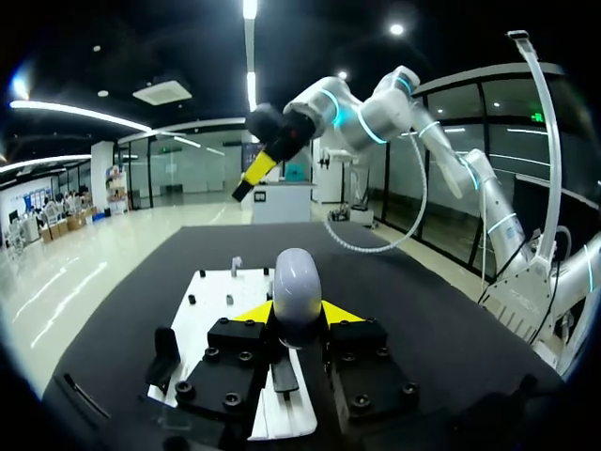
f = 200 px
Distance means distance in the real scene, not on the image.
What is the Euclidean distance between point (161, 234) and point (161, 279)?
2.80 m.
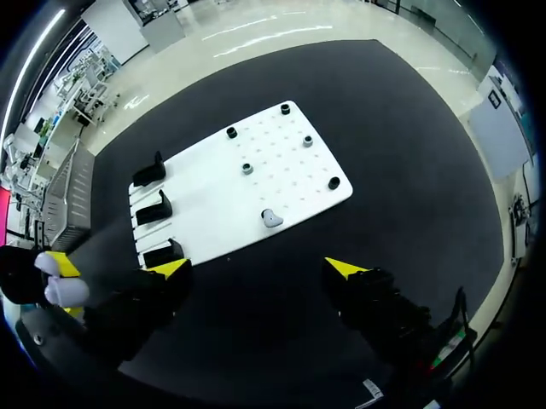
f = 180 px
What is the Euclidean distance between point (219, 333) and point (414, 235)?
0.26 m.
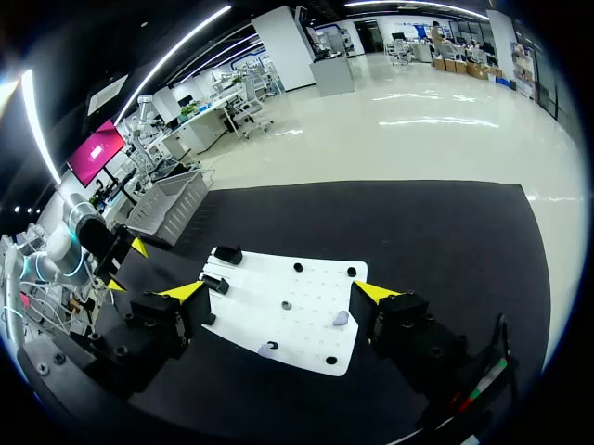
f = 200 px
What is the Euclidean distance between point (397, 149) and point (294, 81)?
3.86 m.
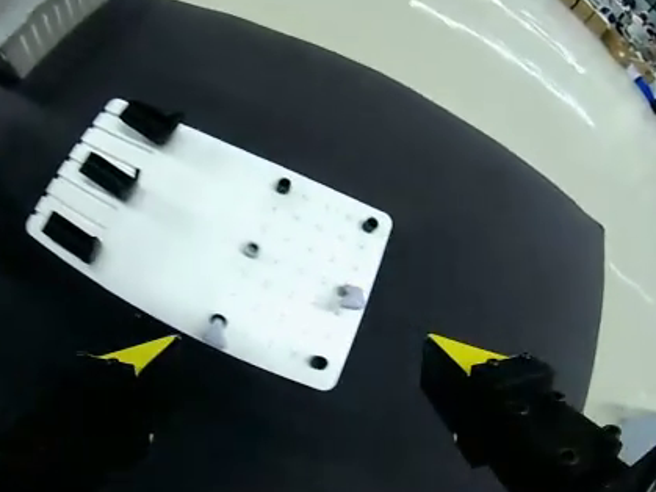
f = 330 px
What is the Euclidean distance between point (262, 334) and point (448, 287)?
0.17 m.
